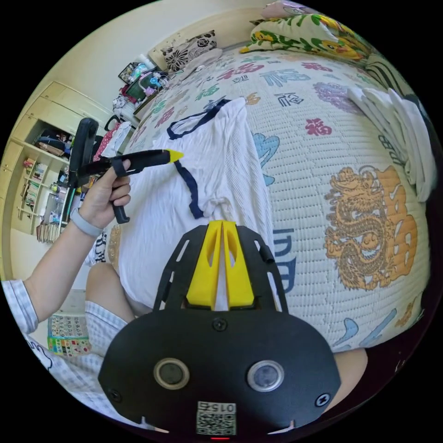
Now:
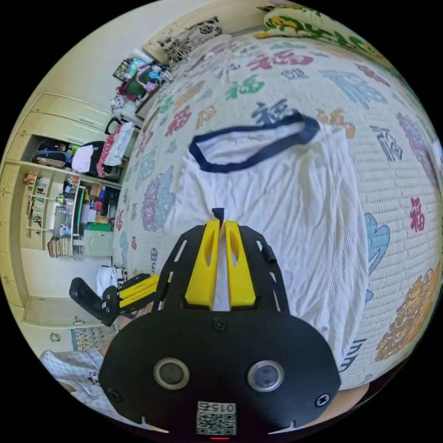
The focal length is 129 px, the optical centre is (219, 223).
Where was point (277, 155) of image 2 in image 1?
[208, 122]
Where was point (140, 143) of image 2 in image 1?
[135, 136]
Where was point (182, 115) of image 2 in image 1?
[168, 113]
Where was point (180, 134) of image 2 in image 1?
[164, 125]
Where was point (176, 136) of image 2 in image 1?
[161, 127]
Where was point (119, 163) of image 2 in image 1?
[114, 155]
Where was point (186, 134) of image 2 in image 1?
[167, 124]
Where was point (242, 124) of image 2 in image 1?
[197, 113]
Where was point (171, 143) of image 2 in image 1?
[157, 131]
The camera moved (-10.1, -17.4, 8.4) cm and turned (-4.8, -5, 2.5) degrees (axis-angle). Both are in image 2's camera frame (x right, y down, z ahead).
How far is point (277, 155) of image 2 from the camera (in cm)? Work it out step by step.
Same point in image 1: (208, 122)
Lens distortion: too large to triangulate
Depth: about 16.1 cm
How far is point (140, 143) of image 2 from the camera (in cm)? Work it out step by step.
Same point in image 1: (135, 136)
Lens distortion: too large to triangulate
Depth: about 57.6 cm
